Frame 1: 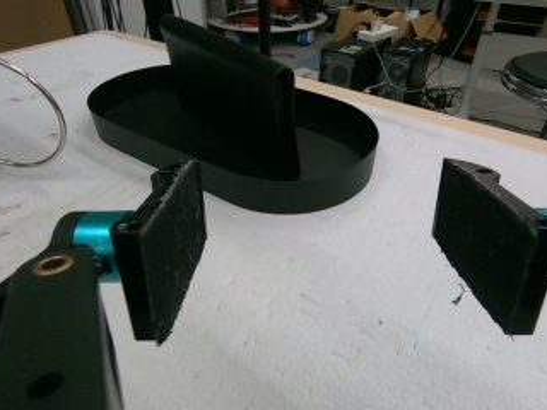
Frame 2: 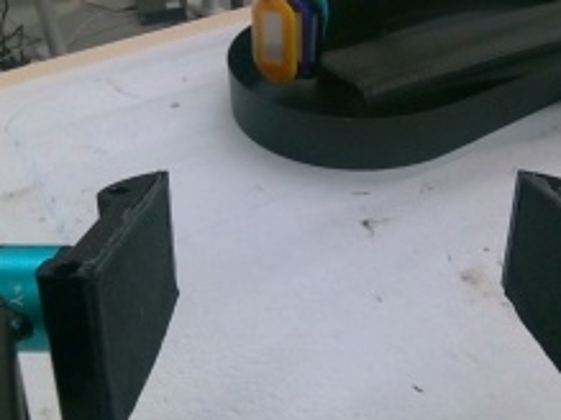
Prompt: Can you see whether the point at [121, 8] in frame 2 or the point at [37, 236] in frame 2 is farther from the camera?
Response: point at [121, 8] in frame 2

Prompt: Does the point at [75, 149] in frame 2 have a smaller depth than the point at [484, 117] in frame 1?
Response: Yes.

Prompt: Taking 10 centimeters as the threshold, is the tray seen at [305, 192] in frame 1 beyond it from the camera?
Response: Yes.

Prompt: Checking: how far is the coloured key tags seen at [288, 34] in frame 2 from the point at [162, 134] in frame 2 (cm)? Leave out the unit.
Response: 9.0

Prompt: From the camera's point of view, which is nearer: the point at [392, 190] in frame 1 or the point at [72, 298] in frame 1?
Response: point at [72, 298] in frame 1

